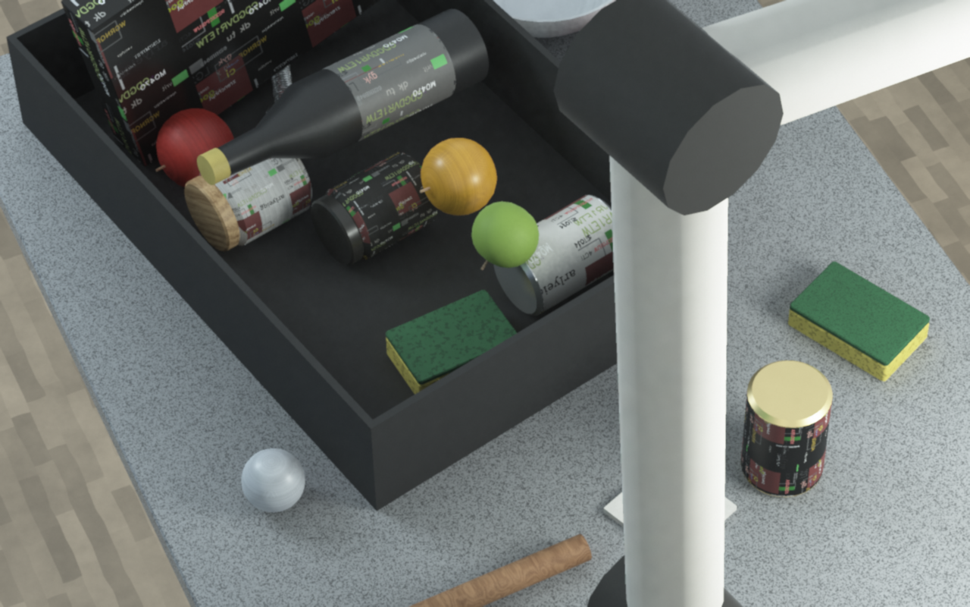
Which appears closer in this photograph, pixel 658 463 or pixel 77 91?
pixel 658 463

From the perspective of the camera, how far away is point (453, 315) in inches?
106.78

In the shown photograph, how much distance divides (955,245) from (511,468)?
61.72 inches

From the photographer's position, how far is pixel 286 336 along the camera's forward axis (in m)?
2.59

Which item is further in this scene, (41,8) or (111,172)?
(41,8)

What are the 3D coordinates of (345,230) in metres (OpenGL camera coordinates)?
(-0.130, 0.068, -2.740)

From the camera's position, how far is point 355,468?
2.60 metres

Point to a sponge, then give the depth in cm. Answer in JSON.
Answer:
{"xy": [446, 339], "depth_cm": 269.4}

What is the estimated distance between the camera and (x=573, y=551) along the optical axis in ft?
8.38

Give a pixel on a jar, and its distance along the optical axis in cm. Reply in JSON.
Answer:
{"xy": [248, 202], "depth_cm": 275.7}

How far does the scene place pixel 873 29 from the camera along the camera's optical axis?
195.5 centimetres

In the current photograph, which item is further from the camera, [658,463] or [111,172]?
[111,172]

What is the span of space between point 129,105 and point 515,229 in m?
0.42

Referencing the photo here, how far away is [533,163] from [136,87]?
39.3 cm

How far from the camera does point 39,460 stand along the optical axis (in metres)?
3.84

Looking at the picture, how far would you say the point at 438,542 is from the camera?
2591mm

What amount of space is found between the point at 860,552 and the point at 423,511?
1.269ft

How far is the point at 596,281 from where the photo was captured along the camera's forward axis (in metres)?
2.78

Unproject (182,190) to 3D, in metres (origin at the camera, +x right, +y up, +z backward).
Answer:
(-0.294, 0.110, -2.859)
